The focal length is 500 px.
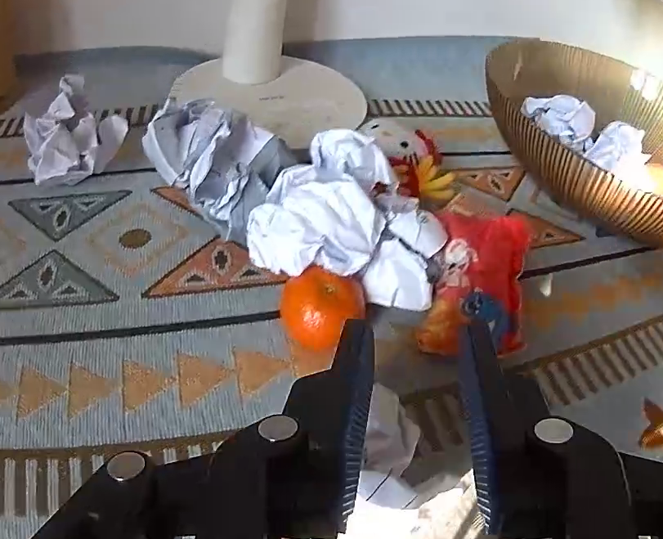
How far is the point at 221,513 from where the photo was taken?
65mm

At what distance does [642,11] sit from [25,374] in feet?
2.419

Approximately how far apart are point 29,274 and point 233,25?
0.785ft

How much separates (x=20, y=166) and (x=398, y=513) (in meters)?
0.319

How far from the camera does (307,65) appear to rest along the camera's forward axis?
0.422m

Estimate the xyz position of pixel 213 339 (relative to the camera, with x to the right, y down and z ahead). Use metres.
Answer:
(-0.057, 0.034, 0.238)

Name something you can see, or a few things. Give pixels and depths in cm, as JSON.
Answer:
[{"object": "crumpled paper", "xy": [389, 443], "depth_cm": 13.3}]

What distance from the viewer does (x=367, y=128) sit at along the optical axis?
323mm

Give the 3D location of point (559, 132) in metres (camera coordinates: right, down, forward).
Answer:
(0.187, -0.111, 0.372)

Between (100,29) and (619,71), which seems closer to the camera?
(100,29)

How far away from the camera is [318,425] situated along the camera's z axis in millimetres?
86

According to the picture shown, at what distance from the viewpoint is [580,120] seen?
36.4 centimetres

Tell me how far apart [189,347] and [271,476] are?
16.8 cm

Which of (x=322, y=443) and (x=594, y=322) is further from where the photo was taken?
(x=594, y=322)

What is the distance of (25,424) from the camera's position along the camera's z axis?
187mm

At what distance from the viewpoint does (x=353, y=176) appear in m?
0.233

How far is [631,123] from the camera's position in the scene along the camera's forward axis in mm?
432

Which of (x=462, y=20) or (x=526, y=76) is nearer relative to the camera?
(x=526, y=76)
